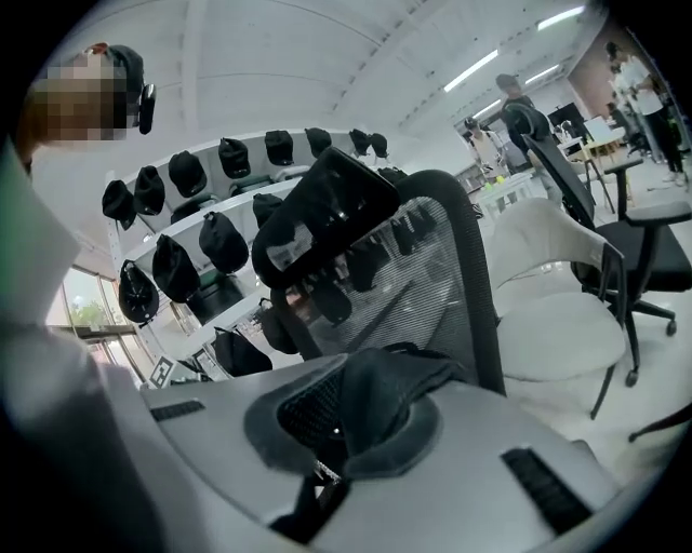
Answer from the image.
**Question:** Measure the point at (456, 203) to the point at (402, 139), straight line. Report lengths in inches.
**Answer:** 196.8 inches

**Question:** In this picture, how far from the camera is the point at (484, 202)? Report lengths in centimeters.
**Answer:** 129.6 centimeters

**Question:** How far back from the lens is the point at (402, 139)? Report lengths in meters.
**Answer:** 3.502 meters

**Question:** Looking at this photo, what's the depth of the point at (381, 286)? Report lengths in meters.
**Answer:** 0.311 meters

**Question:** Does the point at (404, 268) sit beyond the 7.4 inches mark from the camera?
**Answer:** yes

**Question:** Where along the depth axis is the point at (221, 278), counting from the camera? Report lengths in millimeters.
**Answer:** 670 millimeters

